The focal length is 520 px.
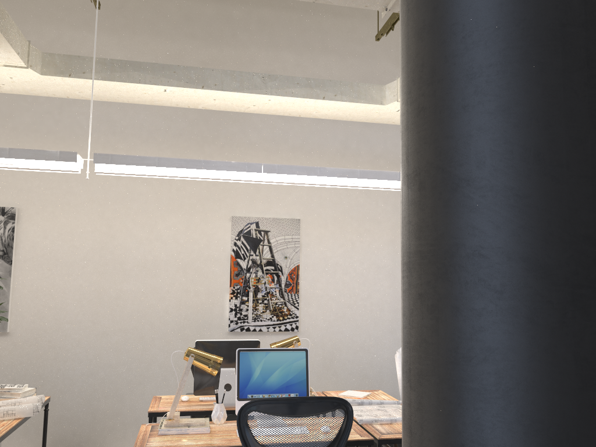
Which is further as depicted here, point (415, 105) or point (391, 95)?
point (391, 95)

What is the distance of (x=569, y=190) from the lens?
3.30 ft

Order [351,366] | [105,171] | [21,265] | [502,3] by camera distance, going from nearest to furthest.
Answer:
[502,3] < [105,171] < [21,265] < [351,366]

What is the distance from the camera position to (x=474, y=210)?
1056mm

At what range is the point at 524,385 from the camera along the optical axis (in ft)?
3.22

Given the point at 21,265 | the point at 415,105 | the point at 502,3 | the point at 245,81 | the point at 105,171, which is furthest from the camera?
the point at 21,265

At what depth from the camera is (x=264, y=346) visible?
534 centimetres

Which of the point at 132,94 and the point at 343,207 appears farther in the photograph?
the point at 343,207

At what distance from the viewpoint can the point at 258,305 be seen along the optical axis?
210 inches

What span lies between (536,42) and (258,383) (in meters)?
2.78

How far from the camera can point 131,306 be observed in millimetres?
5120

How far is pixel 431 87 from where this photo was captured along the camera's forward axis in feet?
3.80

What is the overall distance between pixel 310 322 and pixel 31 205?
302cm

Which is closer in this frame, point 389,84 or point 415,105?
point 415,105

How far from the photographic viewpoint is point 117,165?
367 centimetres

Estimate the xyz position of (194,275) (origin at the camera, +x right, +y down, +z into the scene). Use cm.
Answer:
(-105, 45, 527)

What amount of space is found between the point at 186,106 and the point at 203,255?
162 cm

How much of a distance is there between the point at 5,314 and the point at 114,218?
4.35 ft

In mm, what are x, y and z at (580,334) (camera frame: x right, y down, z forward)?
(535, 196, 978)

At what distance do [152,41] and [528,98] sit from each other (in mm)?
5118

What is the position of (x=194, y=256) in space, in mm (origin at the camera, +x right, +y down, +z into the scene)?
(-1058, 261, 5287)

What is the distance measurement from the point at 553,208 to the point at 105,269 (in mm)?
4772

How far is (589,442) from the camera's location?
96cm
